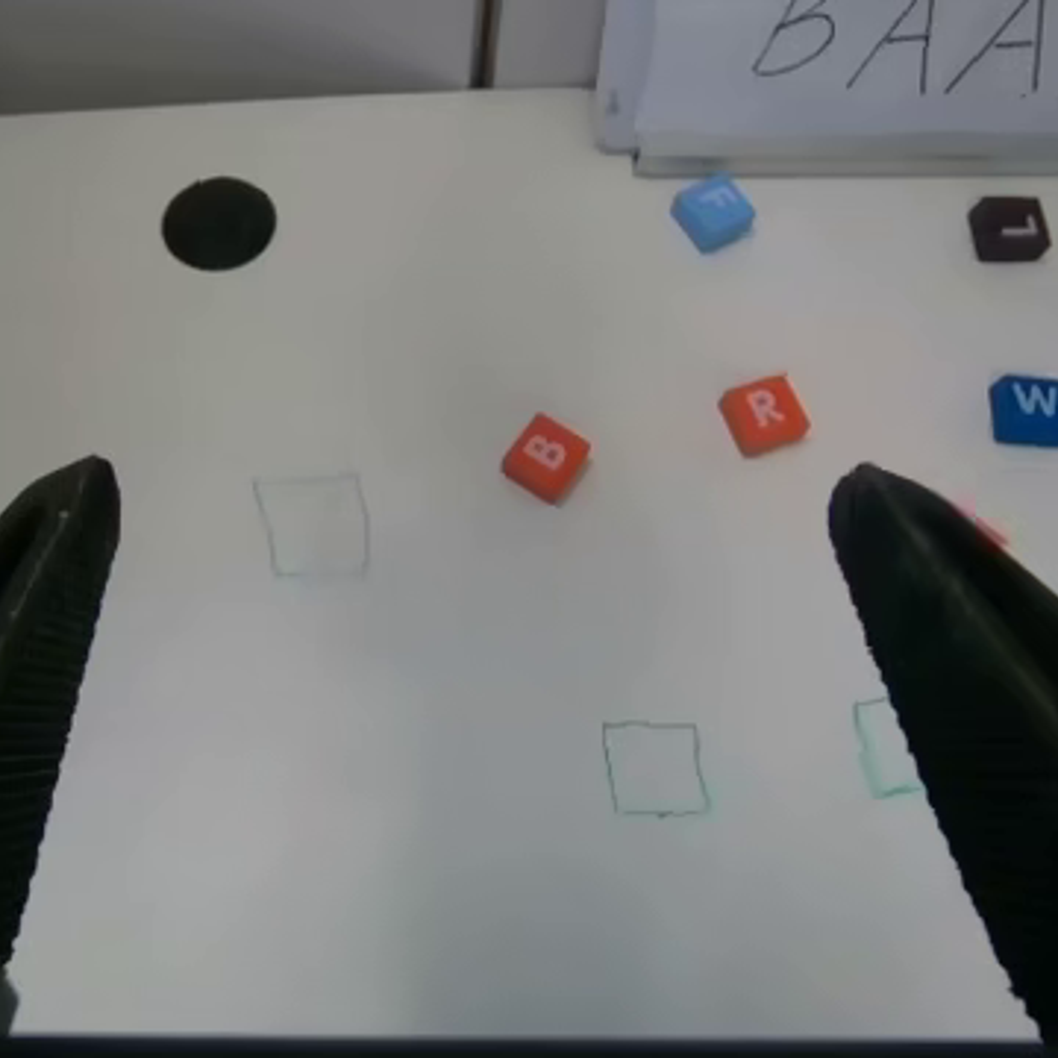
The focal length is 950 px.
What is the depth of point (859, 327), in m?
0.470
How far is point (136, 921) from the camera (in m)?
0.372
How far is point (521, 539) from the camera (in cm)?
43.1
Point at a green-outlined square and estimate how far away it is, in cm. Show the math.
Position in the image: (650, 750)
Edges: (608, 772), (701, 765)
Size in pixels = sqrt((701 - 608)^2 + (772 - 765)^2) = 93 px
Actual size: about 4.0 cm
Depth = focal length * actual size / size in pixels = 950 * 4.0 / 93 = 40.9 cm
